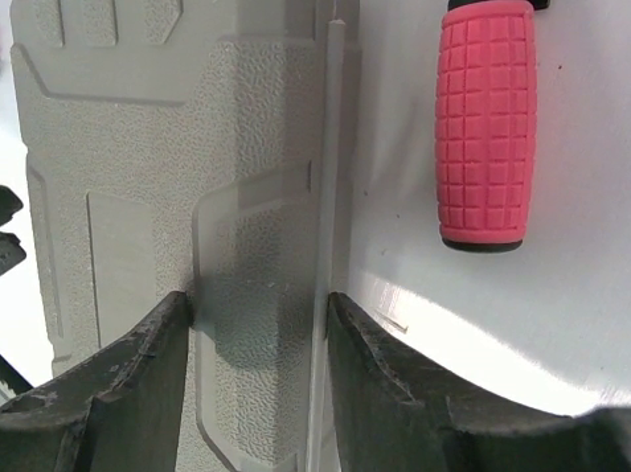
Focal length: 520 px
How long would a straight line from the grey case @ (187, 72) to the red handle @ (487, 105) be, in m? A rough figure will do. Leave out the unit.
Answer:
0.07
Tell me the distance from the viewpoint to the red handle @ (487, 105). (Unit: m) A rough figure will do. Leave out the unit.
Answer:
0.11
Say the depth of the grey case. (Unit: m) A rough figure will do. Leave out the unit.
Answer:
0.13
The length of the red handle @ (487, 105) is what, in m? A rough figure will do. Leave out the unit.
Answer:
0.05
